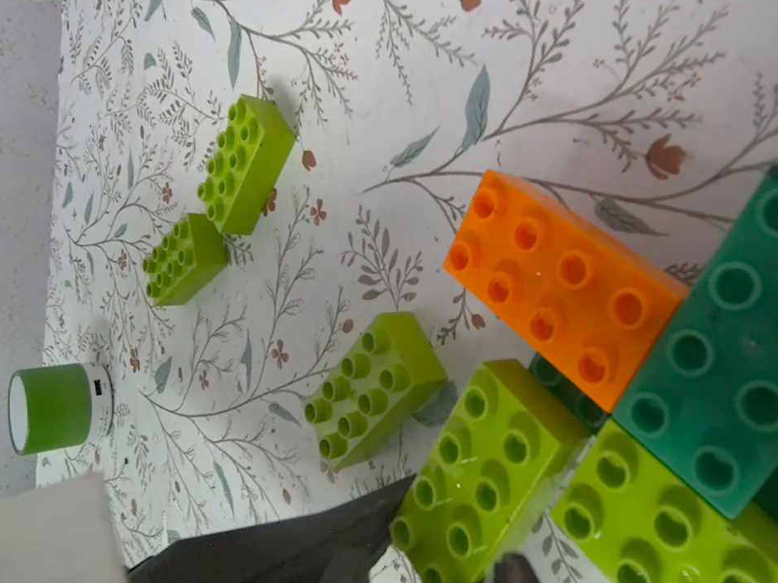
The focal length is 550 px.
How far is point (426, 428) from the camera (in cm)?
22.4
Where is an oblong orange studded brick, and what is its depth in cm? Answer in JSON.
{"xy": [576, 293], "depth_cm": 14.0}
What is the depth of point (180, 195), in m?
0.372
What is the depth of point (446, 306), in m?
0.219
